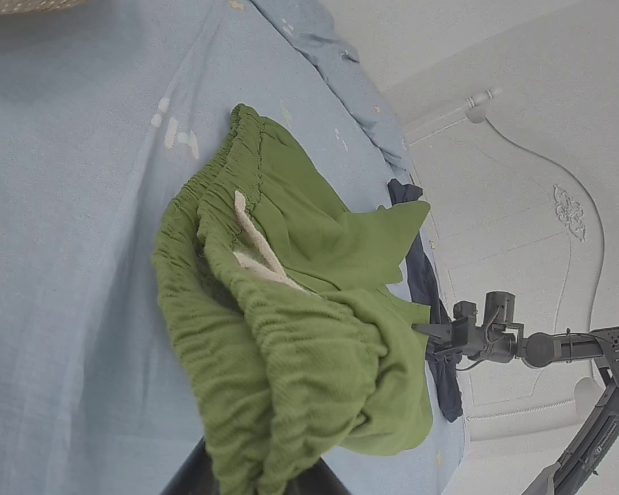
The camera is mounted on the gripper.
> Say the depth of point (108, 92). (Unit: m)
0.145 m, roughly.
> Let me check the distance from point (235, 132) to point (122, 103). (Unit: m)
Best guess: 0.093 m.
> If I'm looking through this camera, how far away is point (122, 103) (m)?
0.152 m or so.
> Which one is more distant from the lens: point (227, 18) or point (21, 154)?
Point (227, 18) is farther.
